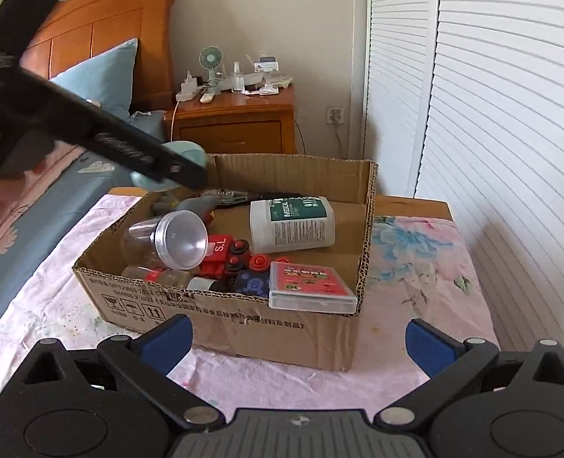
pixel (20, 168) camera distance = 139 mm.
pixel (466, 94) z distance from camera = 496 mm.
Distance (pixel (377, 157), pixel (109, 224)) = 1094 mm.
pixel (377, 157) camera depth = 1290 mm.
